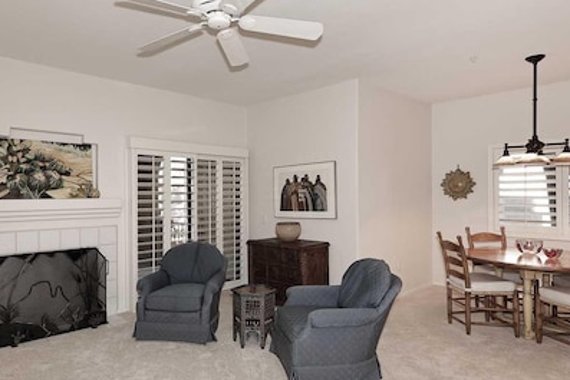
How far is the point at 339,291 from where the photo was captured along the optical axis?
3.66m

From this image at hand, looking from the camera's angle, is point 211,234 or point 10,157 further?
point 211,234

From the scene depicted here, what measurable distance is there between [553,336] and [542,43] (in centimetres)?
270

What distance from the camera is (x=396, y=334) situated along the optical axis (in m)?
4.24

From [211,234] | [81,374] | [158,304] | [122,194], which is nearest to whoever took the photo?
[81,374]

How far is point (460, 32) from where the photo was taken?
146 inches

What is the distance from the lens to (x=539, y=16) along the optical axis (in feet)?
11.3

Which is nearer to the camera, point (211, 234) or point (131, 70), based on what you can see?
point (131, 70)

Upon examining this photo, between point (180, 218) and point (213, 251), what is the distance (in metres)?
1.19

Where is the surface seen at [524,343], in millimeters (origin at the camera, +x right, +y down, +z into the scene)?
(2175, 1421, 4123)

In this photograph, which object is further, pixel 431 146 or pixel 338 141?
pixel 431 146

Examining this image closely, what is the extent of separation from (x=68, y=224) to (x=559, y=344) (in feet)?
16.2

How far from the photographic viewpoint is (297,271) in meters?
4.93

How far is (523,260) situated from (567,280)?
67 cm

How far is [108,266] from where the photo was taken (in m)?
4.56

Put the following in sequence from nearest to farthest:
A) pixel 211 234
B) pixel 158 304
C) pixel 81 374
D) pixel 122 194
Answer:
pixel 81 374, pixel 158 304, pixel 122 194, pixel 211 234

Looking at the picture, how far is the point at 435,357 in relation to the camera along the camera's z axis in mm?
3700

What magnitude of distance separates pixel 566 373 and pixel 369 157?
9.05 ft

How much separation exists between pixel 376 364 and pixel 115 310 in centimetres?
303

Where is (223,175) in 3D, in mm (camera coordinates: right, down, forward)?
(-916, -206, 5907)

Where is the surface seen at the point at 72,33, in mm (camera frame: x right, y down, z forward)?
(-1794, -1316, 3309)

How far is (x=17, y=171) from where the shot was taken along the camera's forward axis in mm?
3914

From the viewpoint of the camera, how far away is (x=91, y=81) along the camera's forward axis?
4.50 metres
